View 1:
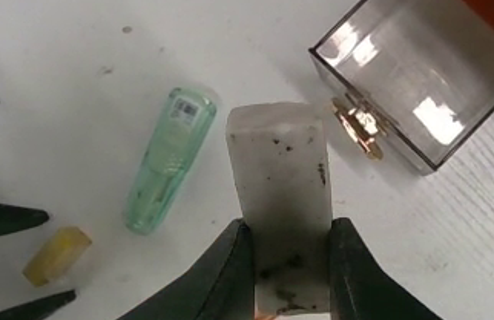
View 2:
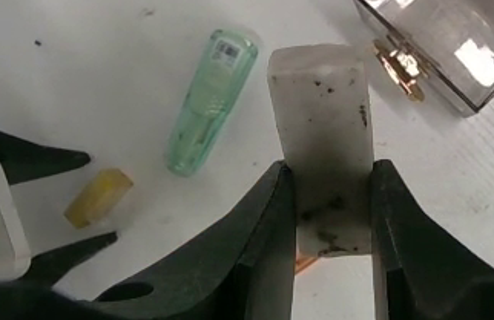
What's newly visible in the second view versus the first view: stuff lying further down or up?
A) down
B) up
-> A
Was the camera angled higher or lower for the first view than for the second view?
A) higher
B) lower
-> A
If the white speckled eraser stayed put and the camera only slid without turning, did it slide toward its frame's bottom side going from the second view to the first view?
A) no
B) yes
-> A
